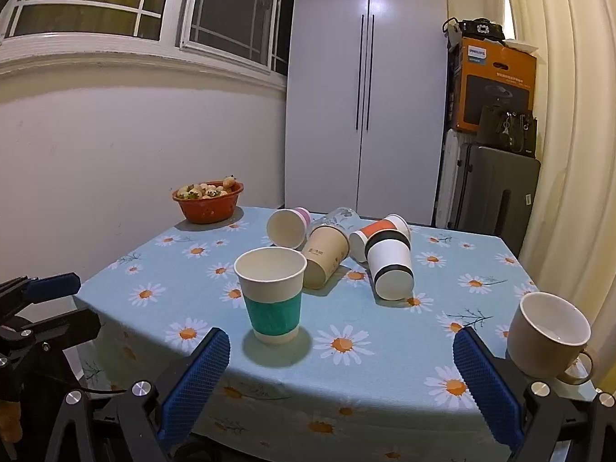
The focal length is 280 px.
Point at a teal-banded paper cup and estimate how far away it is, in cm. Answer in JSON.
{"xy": [268, 296], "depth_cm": 25.4}
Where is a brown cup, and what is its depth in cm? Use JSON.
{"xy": [326, 248], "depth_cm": 39.5}
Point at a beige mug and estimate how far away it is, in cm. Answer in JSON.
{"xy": [548, 336], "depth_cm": 20.4}
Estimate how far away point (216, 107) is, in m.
1.00
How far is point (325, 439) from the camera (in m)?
0.27
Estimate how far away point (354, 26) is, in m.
1.30
